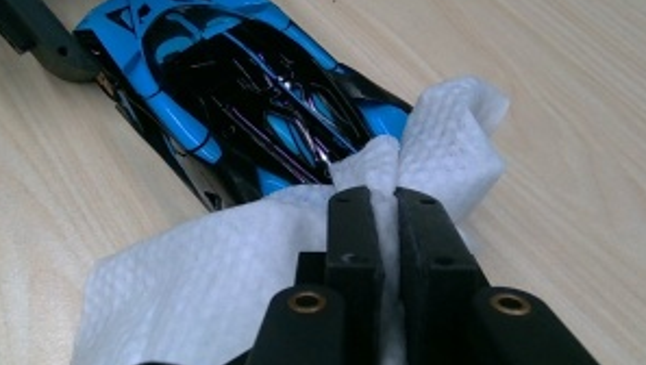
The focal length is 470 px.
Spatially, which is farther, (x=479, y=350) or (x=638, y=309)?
(x=638, y=309)

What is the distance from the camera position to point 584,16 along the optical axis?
8.96 inches

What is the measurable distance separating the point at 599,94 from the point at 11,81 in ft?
0.763

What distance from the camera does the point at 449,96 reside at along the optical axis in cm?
10.9

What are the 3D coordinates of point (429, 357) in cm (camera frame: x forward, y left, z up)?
(7.0, -1.6, -2.6)

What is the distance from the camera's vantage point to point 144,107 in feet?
0.489

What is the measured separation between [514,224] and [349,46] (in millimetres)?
99

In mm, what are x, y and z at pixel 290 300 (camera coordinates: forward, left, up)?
(66, 5, -16)

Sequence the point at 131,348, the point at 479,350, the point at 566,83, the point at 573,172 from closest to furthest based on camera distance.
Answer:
the point at 479,350
the point at 131,348
the point at 573,172
the point at 566,83

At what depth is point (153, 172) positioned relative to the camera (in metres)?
0.159

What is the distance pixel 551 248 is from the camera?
156mm

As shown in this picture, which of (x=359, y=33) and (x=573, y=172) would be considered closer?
(x=573, y=172)

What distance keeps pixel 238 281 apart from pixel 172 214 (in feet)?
0.226

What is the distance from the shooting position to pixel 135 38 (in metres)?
0.160

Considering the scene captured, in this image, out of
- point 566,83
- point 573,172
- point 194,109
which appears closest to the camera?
point 194,109

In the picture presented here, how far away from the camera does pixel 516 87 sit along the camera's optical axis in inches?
7.72

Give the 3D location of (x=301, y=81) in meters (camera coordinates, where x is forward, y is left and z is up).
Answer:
(0.152, 0.007, 0.032)

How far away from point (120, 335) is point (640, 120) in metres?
0.205

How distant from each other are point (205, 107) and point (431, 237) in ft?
0.306

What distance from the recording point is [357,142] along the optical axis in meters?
0.144

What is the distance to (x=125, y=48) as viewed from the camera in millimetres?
157

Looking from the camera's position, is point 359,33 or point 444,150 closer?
point 444,150

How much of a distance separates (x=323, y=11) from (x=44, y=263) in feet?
0.487
